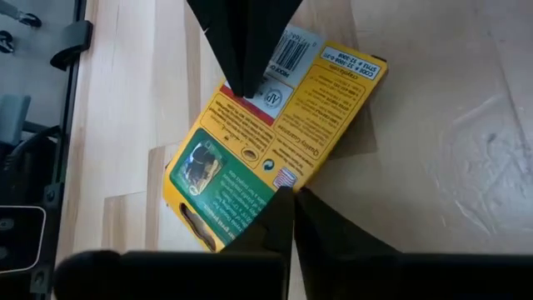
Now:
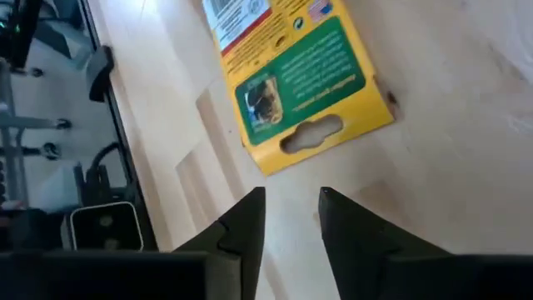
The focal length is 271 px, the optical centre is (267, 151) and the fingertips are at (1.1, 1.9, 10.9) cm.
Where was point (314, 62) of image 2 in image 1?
[242, 202]
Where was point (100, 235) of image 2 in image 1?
out of view
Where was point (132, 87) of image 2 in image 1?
[96, 83]
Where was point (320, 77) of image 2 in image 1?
[233, 216]
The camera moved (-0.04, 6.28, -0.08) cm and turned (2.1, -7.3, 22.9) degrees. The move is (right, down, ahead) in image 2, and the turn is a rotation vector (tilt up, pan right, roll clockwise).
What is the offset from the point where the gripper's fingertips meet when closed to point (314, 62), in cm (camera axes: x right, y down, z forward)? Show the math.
Match in image 1: (242, 202)
Lens distortion: small
Without the rotation = (242, 202) rotated by (-2.1, 7.3, -22.9) degrees = (300, 211)
Disparity in y = 211 - 62 = 149 px
Pixels from centre = 211 - 151 = 60 px
Depth = (focal length * move down - pixels from centre * move ahead) / disparity = (271 * 6.28 - 60 * (-0.08)) / 149 = (1701.88 - (-4.8)) / 149 = 1706.68 / 149 = 11.5 cm
Right of the camera = (x - centre x) * depth / focal length = (314 - 267) * 11.5 / 271 = 2.0 cm
Down from the camera = (y - centre y) * depth / focal length = (62 - 151) * 11.5 / 271 = -3.8 cm
Offset = (right, down, depth) - fingertips = (2.0, -3.8, 11.5) - (1.1, 1.9, 10.9) = (0.9, -5.7, 0.6) cm
If I closed now, would that point be between the fingertips? no
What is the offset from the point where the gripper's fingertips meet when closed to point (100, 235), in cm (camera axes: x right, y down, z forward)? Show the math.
Match in image 1: out of view, so can't triangulate
Estimated depth ≈ 19.0 cm
Right of the camera ≈ -11.9 cm
Down from the camera ≈ 5.9 cm
Offset = (right, down, depth) - fingertips = (-11.9, 5.9, 19.0) - (1.1, 1.9, 10.9) = (-13.0, 4.0, 8.1) cm
If I closed now, would that point be between the fingertips? no
